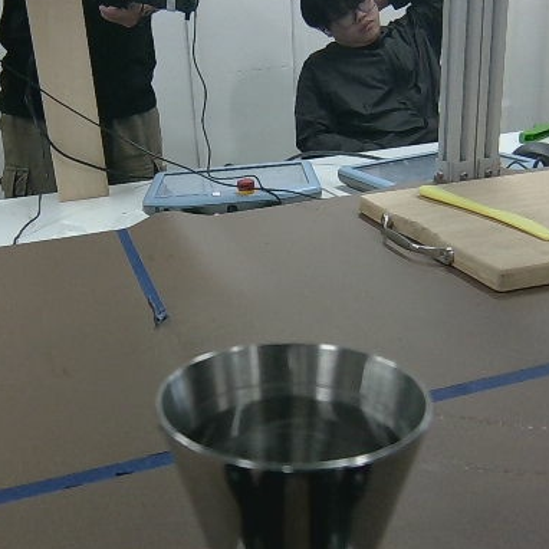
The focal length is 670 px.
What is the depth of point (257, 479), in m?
0.156
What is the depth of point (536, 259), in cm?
47.9
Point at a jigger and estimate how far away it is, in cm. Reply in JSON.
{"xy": [295, 437], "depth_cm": 21.0}
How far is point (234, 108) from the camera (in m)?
2.642
